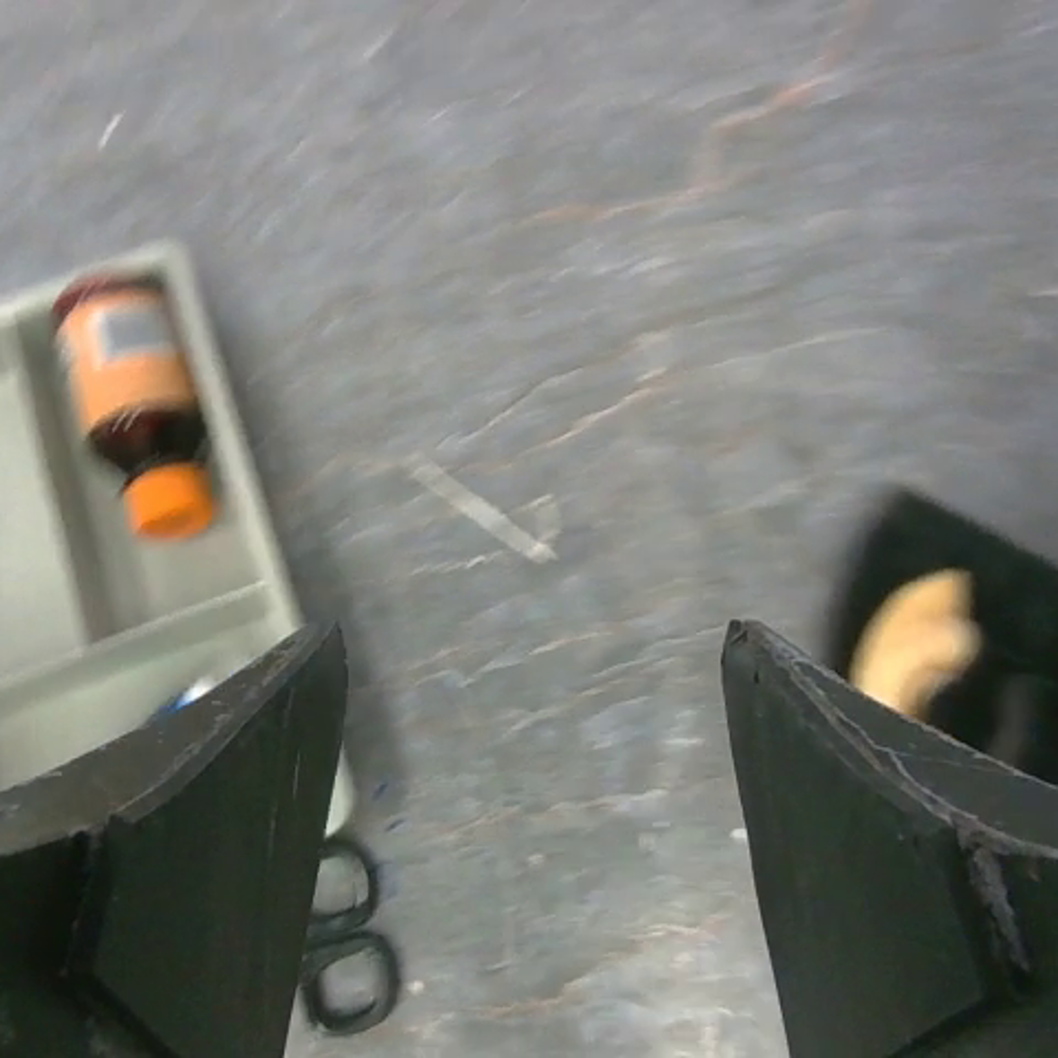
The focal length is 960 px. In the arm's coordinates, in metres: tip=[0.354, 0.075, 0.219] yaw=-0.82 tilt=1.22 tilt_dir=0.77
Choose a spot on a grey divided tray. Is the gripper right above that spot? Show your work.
Grey divided tray: at (49, 622)
Going straight down, the gripper lands at: (566, 765)
Offset right in the picture ≈ -0.200 m
Offset up in the picture ≈ 0.054 m
Picture right, in the arm's axes = (cos(yaw), sin(yaw)) = (cos(-0.82), sin(-0.82)) = (0.682, -0.731)
Picture up, in the arm's axes = (-sin(yaw), cos(yaw)) = (0.731, 0.682)
Move = offset right × picture right + offset up × picture up = -0.200 × (0.682, -0.731) + 0.054 × (0.731, 0.682) = (-0.097, 0.183) m
Target = tip + move = (0.354, 0.075) + (-0.097, 0.183) = (0.257, 0.258) m
Distance to move = √((-0.097)² + 0.183²) = 0.207 m
Lined up (within 0.02 m)? 0.207 ≥ 0.02, so no
